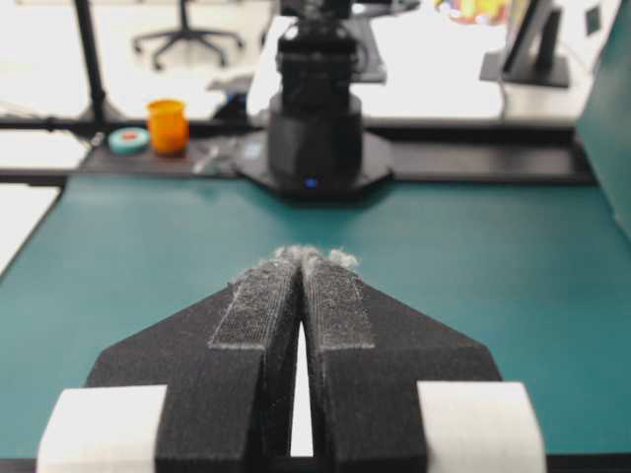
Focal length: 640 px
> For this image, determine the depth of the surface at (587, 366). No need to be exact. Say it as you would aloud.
Fifty-five centimetres
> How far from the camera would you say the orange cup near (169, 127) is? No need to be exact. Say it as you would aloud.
Ninety-eight centimetres
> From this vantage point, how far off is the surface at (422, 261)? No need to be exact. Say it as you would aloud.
Seventy-one centimetres
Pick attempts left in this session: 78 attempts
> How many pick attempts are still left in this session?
There are 78 attempts left in this session.
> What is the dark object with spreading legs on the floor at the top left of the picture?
It is the base of a wheeled office chair.
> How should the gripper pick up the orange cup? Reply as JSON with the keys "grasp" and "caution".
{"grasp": "close the fingers gently on opposite sides of the cup", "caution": "keep it upright in case there is something inside, and avoid bumping the round item beside it"}
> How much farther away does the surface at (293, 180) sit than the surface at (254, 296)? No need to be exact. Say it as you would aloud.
Seventy-five centimetres
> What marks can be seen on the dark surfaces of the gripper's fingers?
The dark fingers have pale, greyish scuff marks near their tips.
